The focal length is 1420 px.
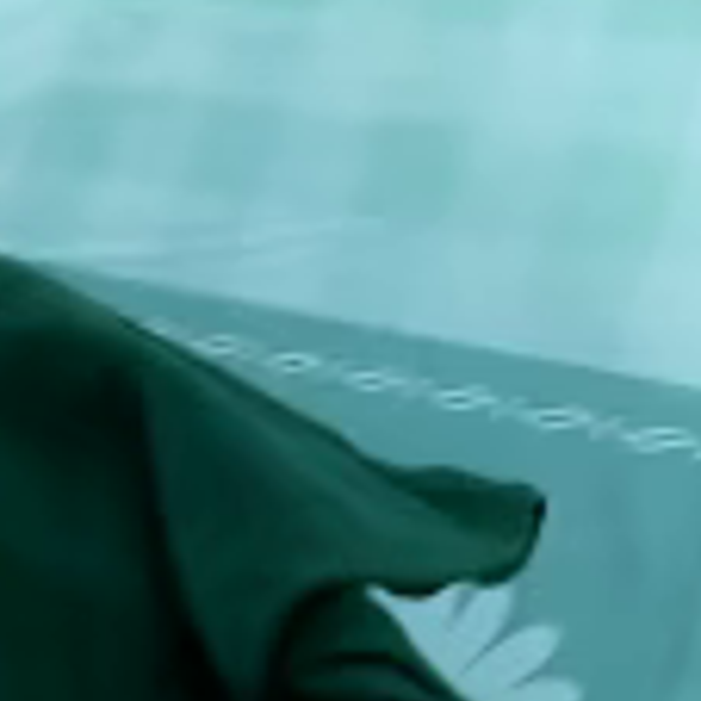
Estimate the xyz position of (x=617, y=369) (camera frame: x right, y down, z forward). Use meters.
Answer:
(0.090, 0.006, 0.489)

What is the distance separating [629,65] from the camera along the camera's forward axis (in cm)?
51.6

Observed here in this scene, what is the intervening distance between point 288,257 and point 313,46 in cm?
8.8

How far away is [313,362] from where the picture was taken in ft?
1.76

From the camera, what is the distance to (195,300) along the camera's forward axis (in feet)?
1.85

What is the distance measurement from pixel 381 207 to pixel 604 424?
0.12 metres

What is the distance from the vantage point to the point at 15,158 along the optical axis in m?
0.62

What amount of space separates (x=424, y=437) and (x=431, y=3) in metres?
0.17

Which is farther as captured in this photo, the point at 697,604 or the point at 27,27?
the point at 27,27

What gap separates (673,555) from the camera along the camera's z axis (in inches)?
18.34

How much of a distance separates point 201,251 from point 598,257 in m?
0.16

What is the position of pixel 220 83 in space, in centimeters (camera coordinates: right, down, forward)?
(-5.4, -10.9, 58.4)

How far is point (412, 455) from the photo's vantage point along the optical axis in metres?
0.51

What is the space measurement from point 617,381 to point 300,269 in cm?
13.1

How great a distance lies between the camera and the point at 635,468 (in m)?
0.48

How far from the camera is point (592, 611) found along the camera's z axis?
47.1cm

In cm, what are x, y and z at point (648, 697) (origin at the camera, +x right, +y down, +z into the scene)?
(9.4, 11.1, 45.7)

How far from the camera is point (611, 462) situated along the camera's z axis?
48.2cm

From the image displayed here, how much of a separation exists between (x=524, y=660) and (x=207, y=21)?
29.2 cm
